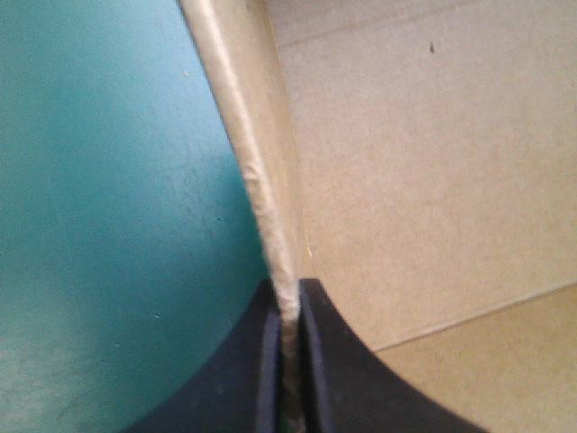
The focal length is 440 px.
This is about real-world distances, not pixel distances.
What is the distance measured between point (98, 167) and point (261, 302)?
0.245 m

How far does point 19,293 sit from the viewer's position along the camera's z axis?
0.290 meters

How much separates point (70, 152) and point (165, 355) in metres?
0.152

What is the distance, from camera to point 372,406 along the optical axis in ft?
0.208

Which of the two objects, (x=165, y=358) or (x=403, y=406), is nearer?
(x=403, y=406)

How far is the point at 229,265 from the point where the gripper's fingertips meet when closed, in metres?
0.197

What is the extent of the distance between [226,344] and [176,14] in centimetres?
30.6

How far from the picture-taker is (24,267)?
293mm

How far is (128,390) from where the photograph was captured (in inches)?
11.45

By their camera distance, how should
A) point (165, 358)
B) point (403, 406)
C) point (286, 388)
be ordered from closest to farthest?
point (403, 406) → point (286, 388) → point (165, 358)

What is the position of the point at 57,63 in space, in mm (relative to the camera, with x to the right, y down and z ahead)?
(-160, -92, 317)

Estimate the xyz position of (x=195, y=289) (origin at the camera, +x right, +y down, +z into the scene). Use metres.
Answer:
(-0.061, 0.065, 0.306)

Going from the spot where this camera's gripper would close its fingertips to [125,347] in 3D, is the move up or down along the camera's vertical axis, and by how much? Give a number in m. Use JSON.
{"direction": "down", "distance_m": 0.069}

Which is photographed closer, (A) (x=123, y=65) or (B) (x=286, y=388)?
(B) (x=286, y=388)

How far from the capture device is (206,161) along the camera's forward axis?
320mm

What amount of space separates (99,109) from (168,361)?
179mm

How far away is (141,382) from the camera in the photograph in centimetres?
29.3

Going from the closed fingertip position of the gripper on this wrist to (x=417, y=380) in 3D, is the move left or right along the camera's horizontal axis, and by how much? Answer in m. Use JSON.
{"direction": "right", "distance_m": 0.067}

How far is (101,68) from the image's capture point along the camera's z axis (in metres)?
0.321

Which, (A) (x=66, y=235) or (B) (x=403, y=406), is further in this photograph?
(A) (x=66, y=235)

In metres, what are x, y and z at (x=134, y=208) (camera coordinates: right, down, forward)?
(-0.103, 0.010, 0.308)

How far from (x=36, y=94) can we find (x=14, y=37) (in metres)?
0.045

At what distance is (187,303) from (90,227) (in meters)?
0.082

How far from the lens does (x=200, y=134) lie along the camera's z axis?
1.057ft

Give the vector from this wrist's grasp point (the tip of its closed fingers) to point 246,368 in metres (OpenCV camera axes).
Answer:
(-0.008, -0.002, -0.044)

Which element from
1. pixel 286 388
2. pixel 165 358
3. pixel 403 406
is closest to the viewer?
pixel 403 406

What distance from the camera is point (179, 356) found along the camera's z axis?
0.298 m
